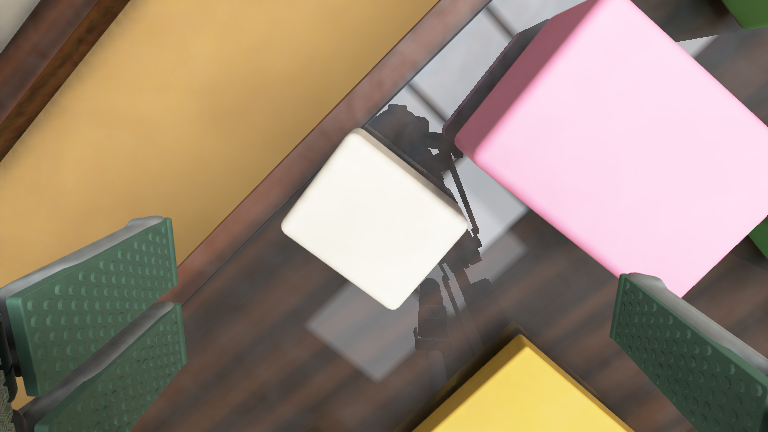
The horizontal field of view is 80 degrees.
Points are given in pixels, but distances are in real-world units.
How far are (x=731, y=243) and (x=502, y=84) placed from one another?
0.624 ft

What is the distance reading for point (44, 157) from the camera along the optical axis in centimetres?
106.9

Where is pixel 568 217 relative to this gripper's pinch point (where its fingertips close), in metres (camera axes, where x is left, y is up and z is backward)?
(-0.117, 0.031, -0.125)

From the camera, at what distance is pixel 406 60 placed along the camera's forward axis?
15.87 inches

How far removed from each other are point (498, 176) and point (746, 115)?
6.03 inches

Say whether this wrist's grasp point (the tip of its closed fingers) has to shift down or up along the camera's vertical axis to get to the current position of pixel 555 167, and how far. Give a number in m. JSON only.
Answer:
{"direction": "up", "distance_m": 0.062}

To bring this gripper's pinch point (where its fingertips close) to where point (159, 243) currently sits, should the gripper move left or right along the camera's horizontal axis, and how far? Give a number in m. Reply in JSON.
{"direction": "left", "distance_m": 0.083}

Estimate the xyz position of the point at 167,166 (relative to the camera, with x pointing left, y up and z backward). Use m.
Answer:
(0.507, 0.116, -1.067)

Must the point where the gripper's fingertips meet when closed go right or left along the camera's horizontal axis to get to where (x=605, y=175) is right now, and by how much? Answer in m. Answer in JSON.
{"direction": "right", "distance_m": 0.137}

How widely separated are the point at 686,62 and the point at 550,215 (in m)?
0.119

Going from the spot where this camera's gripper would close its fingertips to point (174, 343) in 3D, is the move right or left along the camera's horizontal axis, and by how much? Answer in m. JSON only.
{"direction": "left", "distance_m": 0.083}

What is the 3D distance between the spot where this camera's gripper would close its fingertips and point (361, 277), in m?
0.197

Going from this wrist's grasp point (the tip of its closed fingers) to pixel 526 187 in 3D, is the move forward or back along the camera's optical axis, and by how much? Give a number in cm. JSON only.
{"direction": "forward", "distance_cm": 12.1}

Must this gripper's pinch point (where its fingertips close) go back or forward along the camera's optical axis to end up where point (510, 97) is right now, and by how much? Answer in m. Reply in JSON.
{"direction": "forward", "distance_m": 0.128}

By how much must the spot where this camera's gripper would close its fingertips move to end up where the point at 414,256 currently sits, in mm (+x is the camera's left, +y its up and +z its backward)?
(-20, -1, -188)

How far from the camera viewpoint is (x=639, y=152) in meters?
0.286

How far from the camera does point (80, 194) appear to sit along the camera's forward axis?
3.578 feet

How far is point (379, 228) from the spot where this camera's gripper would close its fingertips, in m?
0.185

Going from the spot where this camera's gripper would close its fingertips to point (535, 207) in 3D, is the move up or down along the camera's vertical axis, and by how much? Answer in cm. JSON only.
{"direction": "up", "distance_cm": 3.7}

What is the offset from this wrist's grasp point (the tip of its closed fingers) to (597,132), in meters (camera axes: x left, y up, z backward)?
(-0.129, 0.083, -0.111)
